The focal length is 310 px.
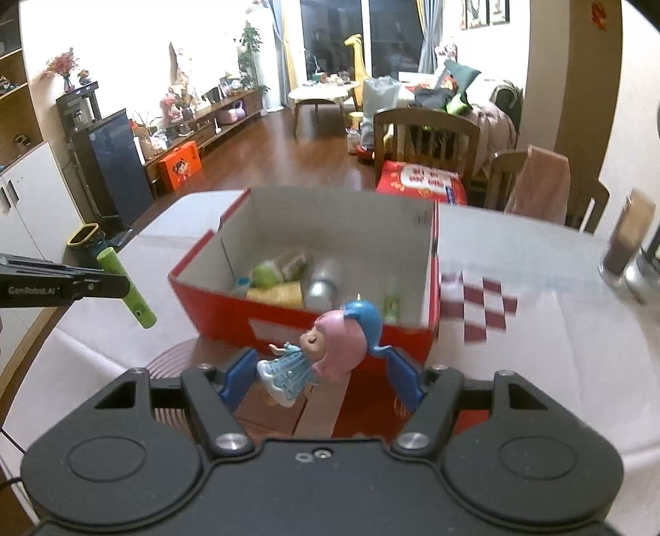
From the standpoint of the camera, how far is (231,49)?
3178mm

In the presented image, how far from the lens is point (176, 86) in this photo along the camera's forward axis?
8.413 feet

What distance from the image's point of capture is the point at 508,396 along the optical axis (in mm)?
69

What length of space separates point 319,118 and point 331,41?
58.44 inches

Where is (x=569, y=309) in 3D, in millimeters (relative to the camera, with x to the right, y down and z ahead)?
(379, 42, 362)

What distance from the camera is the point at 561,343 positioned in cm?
32.5

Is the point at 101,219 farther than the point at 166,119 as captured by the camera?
No

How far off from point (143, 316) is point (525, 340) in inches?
17.30

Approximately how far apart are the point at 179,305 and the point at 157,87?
3204 mm

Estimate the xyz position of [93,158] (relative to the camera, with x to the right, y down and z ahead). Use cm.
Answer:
(-166.8, -89.7, 163.0)

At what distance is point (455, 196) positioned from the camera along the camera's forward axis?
1.027m

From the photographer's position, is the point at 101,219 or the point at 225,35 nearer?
the point at 101,219

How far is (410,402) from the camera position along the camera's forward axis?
3.90 inches

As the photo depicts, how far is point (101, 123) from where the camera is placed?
5.189 ft

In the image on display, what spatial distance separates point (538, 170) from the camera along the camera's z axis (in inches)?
29.68

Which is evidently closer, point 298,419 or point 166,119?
point 298,419

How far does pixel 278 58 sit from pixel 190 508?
520.5cm

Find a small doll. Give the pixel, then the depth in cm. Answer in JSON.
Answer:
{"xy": [326, 351], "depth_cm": 13.5}

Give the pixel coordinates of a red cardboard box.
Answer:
(429, 264)
